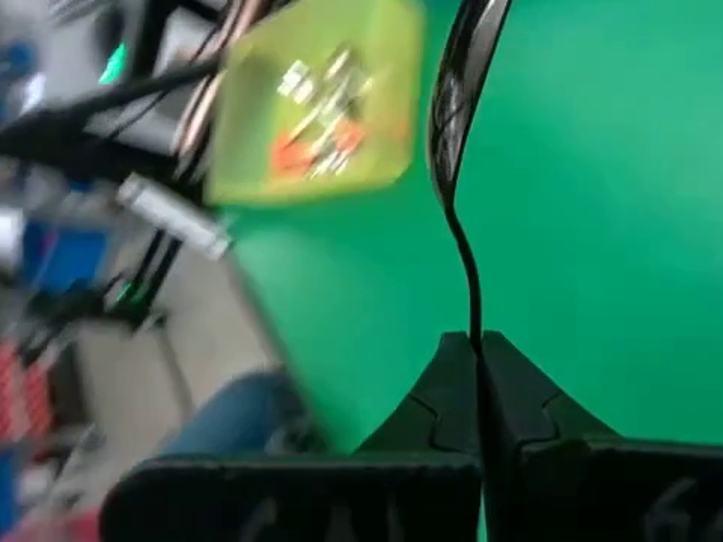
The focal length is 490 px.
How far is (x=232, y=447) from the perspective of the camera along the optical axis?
0.815 meters

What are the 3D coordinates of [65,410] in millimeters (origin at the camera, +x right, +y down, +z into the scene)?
(-1711, 814, 3024)

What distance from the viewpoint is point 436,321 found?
400 mm

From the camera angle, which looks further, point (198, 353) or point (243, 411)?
point (198, 353)

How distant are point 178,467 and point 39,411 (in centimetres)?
349.8

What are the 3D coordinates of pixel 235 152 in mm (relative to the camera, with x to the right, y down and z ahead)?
(-145, -138, 591)

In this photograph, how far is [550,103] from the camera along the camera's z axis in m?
0.348

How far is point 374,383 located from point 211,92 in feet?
1.606

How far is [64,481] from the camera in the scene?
294.8 cm

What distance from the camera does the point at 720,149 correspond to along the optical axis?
0.856 feet

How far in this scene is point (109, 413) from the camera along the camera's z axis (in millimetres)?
2924

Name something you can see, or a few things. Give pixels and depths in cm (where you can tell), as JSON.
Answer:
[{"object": "dark spoon", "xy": [457, 166]}, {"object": "yellow bin", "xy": [321, 104], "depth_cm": 54.6}]

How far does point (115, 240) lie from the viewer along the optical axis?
2.283 m

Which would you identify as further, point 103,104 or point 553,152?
point 103,104

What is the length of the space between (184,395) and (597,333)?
231.5cm

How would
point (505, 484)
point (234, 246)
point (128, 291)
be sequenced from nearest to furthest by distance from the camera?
point (505, 484), point (234, 246), point (128, 291)

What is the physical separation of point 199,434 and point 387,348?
0.537 metres

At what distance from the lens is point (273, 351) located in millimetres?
573
